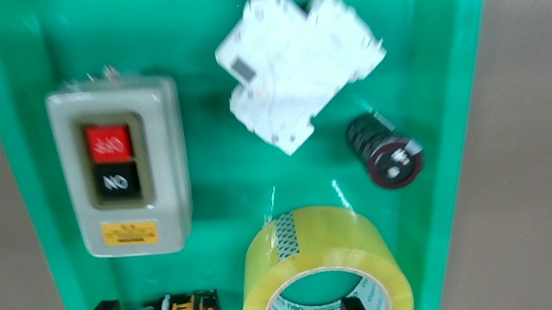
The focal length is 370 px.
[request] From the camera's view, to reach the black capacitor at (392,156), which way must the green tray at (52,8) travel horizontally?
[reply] Right
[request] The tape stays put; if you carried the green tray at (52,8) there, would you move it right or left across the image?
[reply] Right
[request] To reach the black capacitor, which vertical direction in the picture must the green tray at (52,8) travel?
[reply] Down
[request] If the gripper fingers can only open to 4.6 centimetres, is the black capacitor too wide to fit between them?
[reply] No
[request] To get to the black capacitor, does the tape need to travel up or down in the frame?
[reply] Up
